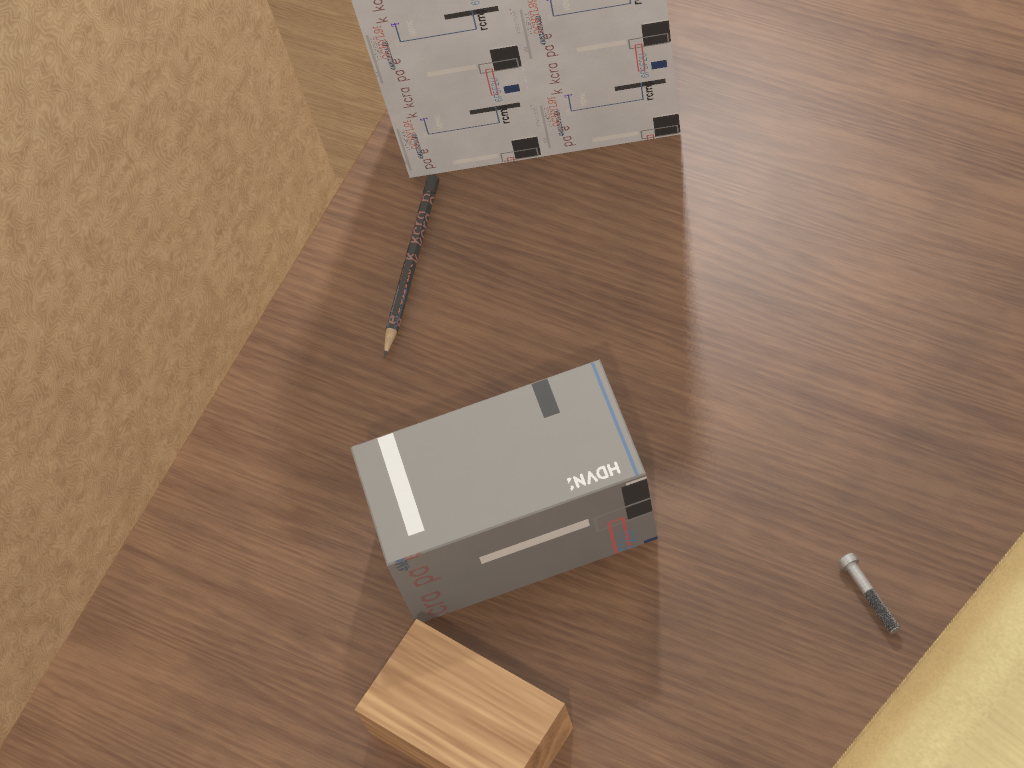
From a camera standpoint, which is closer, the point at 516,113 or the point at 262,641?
the point at 262,641

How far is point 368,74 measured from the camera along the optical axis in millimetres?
2229

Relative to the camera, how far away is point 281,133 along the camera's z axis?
1586 millimetres

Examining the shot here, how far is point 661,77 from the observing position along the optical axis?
100.1cm

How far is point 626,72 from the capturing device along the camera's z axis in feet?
3.263

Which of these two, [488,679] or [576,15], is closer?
[488,679]

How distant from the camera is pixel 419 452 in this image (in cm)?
88.7

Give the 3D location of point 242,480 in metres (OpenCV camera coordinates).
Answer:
(-0.143, 0.051, 0.980)

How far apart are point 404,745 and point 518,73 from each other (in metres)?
0.359

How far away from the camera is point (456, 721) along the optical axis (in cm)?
86.1

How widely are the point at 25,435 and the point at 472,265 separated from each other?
0.505 m

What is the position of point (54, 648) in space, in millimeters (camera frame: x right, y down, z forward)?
(-377, 218, 1524)

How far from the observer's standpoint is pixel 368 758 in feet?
2.940

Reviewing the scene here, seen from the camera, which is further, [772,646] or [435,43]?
[435,43]

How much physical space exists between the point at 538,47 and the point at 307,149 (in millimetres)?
697

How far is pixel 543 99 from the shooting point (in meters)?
1.008

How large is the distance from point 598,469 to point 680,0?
35.4 cm
